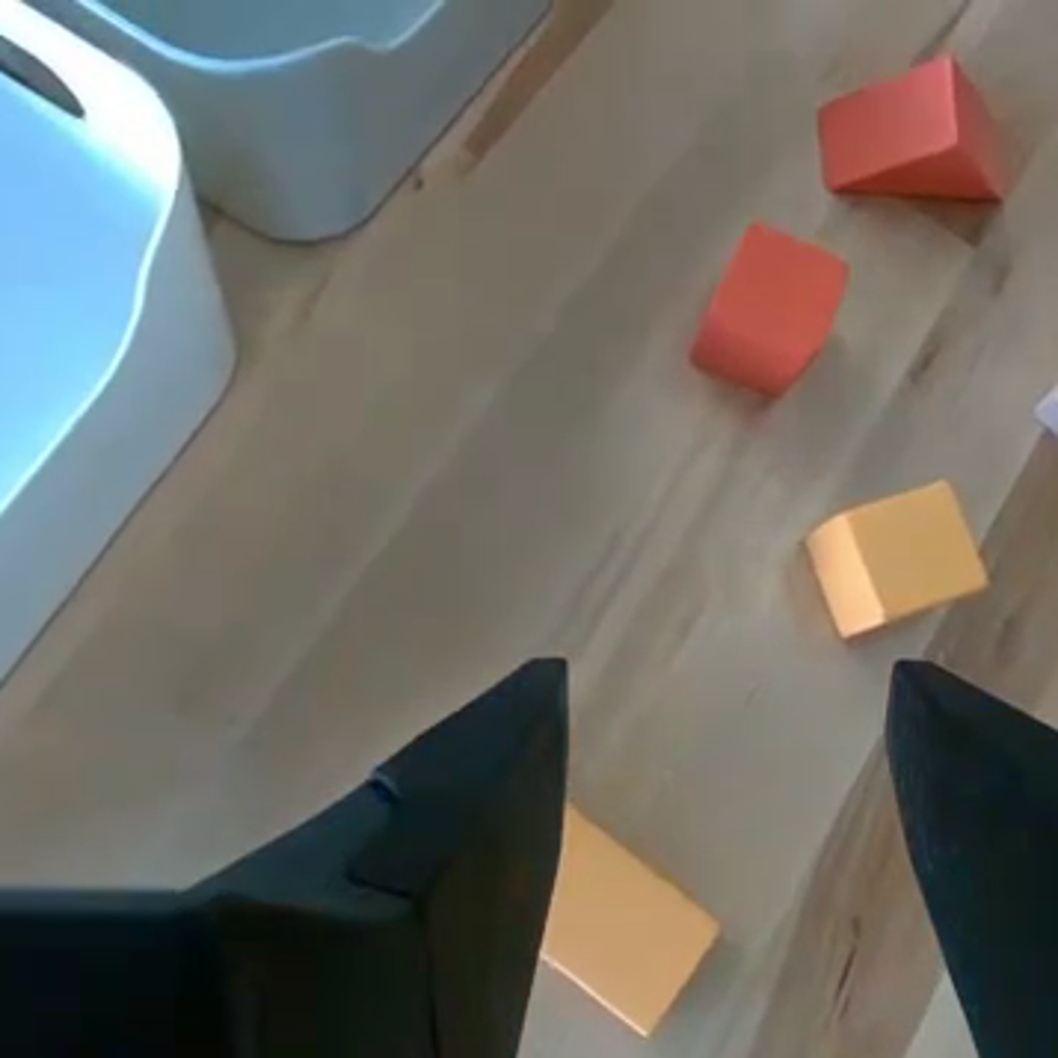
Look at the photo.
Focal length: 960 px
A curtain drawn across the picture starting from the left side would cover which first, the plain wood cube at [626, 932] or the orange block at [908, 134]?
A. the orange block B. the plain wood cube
B
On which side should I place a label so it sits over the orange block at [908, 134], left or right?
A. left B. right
B
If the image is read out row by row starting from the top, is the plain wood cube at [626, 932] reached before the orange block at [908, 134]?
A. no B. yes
A
